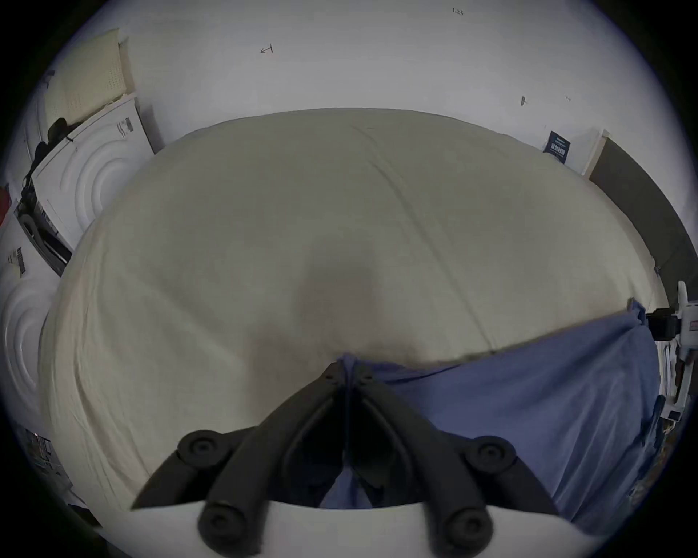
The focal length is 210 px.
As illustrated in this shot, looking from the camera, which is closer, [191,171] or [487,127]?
[191,171]

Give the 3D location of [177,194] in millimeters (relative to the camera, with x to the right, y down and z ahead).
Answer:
(-270, -134, 231)

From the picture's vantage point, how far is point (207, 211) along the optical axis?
19.4cm

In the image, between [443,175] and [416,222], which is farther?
[443,175]

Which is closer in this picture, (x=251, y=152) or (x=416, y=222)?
(x=416, y=222)

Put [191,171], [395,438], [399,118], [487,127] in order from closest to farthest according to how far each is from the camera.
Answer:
[395,438], [191,171], [399,118], [487,127]

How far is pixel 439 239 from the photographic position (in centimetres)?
17.3

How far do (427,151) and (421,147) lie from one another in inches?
0.66

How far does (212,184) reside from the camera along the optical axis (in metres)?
0.233

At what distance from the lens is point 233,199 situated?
20.3 cm

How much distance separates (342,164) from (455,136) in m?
0.342

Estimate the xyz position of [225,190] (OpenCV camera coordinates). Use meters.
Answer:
(-0.158, -0.114, 0.217)

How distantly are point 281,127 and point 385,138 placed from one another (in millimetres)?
269

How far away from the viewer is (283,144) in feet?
0.984

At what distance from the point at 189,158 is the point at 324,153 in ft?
1.218

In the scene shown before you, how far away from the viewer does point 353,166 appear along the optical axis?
9.23 inches

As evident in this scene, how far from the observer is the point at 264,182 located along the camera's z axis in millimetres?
219

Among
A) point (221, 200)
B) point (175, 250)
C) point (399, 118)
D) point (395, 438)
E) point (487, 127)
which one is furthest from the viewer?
point (487, 127)

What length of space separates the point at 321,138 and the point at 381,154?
0.422 ft

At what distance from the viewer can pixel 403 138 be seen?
0.314 metres

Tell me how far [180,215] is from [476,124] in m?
0.956

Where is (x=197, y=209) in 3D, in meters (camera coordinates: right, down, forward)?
(-0.187, -0.087, 0.200)

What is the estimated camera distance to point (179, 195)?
0.229 meters
